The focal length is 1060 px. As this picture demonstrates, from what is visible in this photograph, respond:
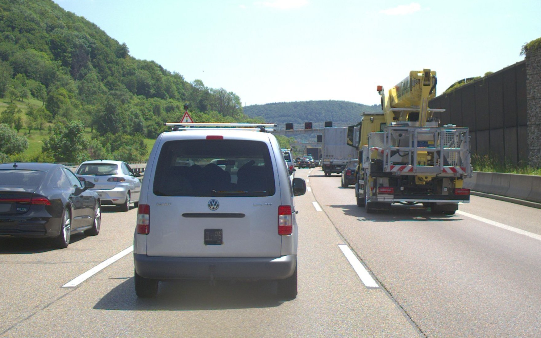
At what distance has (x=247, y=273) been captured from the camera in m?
10.3

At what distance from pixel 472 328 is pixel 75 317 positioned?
12.2 ft

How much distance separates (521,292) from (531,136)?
34643 mm

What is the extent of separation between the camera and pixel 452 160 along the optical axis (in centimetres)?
2587

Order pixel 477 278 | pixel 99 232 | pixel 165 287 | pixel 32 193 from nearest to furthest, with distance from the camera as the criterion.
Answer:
pixel 165 287, pixel 477 278, pixel 32 193, pixel 99 232

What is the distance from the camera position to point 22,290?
39.5ft

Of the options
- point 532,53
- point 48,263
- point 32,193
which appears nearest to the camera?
point 48,263

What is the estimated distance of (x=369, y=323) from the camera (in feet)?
32.5

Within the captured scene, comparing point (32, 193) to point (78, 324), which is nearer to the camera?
point (78, 324)

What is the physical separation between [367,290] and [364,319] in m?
2.18

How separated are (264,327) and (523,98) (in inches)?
1547

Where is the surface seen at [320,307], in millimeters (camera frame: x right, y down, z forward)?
(506, 1400, 10709)

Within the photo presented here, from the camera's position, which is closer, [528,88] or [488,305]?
[488,305]

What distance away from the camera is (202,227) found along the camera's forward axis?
10.4 m

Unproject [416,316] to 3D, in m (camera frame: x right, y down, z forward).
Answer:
(1.40, 1.41, 10.11)

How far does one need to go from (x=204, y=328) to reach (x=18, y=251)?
8263mm

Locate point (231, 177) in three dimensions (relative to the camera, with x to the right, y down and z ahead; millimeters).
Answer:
(-412, 89, 11154)

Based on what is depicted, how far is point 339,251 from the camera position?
1706 cm

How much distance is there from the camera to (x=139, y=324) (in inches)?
383

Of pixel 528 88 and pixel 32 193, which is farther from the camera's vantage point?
pixel 528 88

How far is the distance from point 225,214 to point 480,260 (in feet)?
21.9

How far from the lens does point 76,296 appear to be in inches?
452

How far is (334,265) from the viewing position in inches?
589
